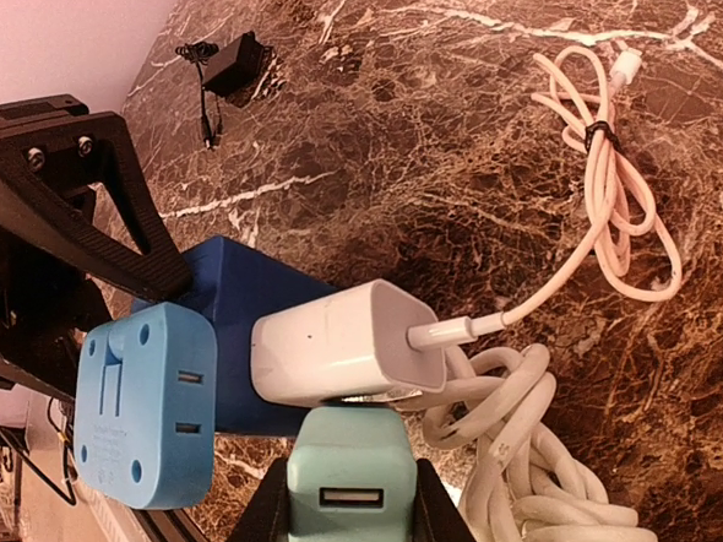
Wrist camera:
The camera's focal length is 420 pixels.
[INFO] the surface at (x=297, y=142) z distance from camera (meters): 0.25
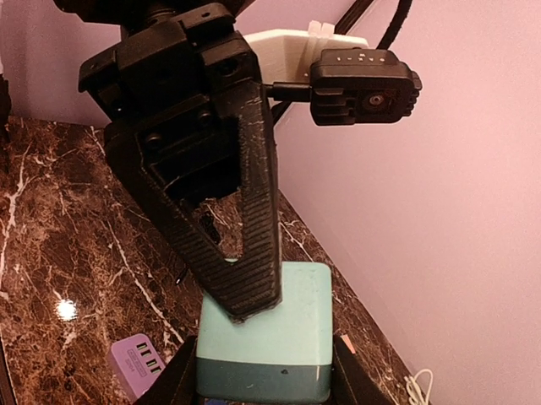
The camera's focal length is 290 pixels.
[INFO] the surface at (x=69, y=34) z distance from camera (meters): 0.39
